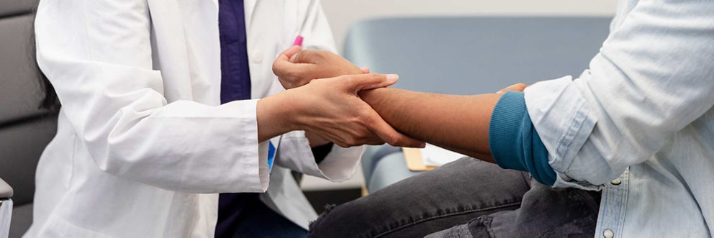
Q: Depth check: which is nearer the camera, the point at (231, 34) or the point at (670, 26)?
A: point at (670, 26)
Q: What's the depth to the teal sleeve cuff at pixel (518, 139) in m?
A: 1.29
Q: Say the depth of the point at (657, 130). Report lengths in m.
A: 1.22
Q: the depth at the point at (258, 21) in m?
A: 1.59
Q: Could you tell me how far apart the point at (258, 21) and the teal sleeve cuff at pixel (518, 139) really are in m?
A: 0.46
